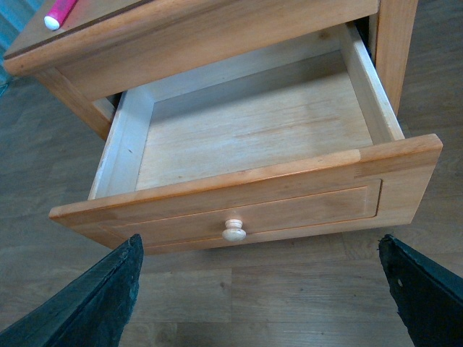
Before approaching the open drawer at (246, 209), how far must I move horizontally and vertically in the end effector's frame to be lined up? 5 mm to the right, 99 mm down
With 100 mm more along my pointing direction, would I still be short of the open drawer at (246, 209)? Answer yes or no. yes
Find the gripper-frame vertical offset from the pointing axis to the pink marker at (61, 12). 69 mm up
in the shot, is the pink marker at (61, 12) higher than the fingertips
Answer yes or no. yes
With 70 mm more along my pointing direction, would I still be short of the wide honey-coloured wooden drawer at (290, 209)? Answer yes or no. yes
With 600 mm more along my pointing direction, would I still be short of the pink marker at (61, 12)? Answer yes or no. no
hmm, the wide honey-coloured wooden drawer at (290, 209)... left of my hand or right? right
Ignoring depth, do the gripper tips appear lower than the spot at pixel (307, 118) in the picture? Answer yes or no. yes
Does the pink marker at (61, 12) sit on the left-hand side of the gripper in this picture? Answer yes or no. yes
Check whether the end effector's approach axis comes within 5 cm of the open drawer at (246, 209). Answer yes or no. no
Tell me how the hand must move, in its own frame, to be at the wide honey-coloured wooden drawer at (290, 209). 49 mm to the right, 99 mm down, 153 mm forward
